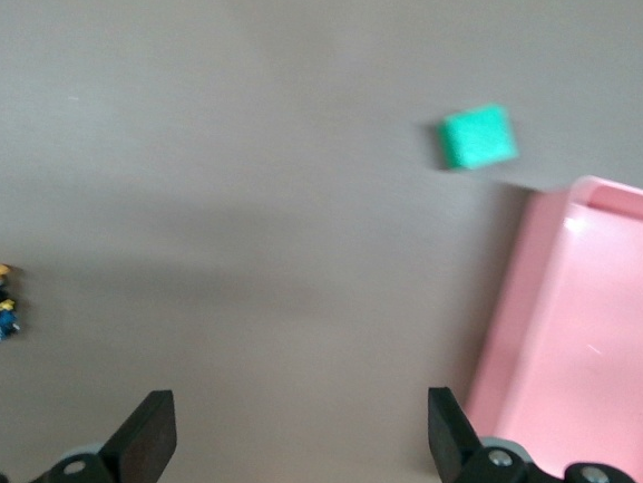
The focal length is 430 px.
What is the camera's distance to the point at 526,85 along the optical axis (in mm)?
430

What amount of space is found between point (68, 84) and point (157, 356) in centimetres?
30.3

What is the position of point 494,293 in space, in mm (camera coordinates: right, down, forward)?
(184, 56, 455)

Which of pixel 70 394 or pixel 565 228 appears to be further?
pixel 70 394

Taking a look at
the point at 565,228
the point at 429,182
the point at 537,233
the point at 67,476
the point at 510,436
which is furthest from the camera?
the point at 510,436

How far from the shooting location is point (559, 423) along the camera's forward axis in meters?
0.470

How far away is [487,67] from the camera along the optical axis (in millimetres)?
429

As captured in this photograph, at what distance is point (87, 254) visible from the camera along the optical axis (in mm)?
469

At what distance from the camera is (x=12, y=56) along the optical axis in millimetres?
447

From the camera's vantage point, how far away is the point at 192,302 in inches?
18.54

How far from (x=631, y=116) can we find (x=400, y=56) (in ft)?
0.800

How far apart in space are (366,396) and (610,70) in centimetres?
42.3

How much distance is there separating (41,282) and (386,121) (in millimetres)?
410

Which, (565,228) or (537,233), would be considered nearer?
(565,228)

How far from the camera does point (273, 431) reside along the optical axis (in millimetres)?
484

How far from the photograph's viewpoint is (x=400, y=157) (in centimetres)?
44.3

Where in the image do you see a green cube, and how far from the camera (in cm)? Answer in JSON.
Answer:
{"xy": [478, 136], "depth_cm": 39.0}

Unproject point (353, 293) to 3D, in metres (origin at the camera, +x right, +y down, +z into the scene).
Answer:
(0.035, 0.056, 0.462)
